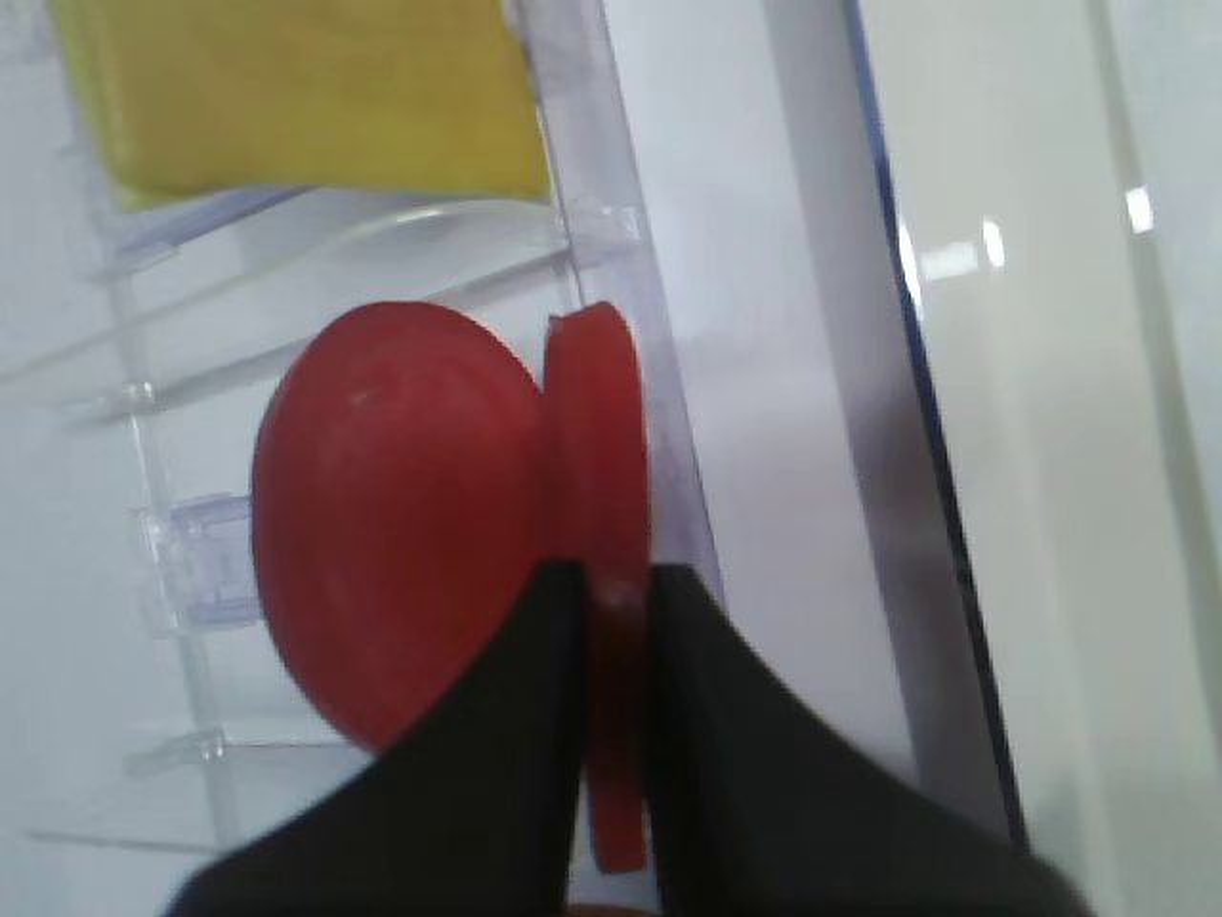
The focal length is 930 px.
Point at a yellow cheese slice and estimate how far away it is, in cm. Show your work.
Pixel: (308, 86)
Endpoints: (77, 106), (535, 106)
Span in pixels = 535 - 77 = 458 px
True span ~ 8.3 cm
Distance = focal length * true span / span in pixels = 930 * 8.3 / 458 = 16.9 cm
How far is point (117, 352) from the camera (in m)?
0.288
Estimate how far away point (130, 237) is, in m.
0.279
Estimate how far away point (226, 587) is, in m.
0.273
